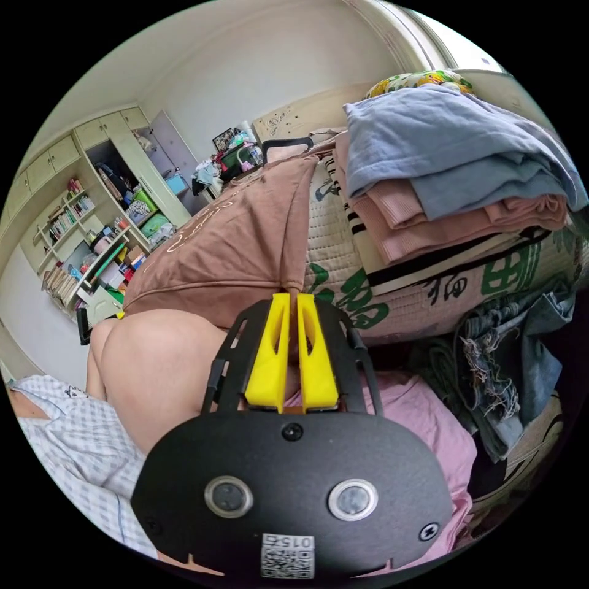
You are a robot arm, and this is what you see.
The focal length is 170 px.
Query: The surface at (393, 331) is how far from the camera?
Result: About 235 mm.
Query: what's the real distance the surface at (181, 176) to the surface at (393, 331)
Result: About 3270 mm.
Query: Compute the depth of the surface at (235, 363) in camera coordinates.
Result: About 70 mm.
Query: Okay, the surface at (339, 283) versus the surface at (155, 289): which one's closer to the camera?
Result: The surface at (339, 283).
Query: What depth does the camera see the surface at (278, 230) at?
Result: About 202 mm.
Query: Which of these is closer to the viewer: the surface at (228, 208) or the surface at (181, 176)?
Result: The surface at (228, 208).
